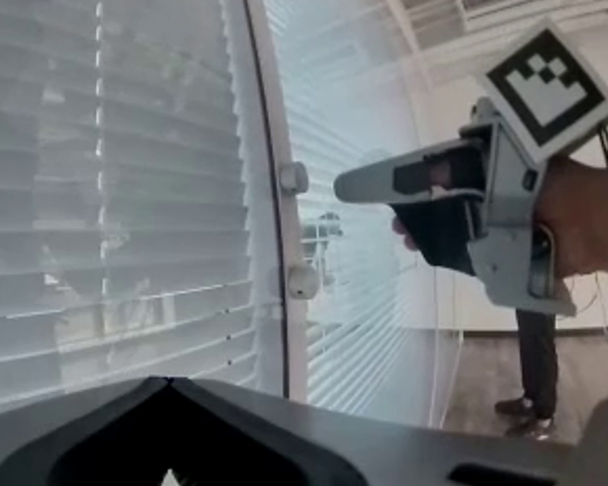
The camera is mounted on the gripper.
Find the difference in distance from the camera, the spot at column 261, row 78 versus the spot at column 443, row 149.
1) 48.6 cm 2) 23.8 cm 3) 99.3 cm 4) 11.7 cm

4

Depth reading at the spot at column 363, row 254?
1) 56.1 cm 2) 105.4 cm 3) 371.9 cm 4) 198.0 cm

1

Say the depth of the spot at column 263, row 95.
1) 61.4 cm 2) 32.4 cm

2

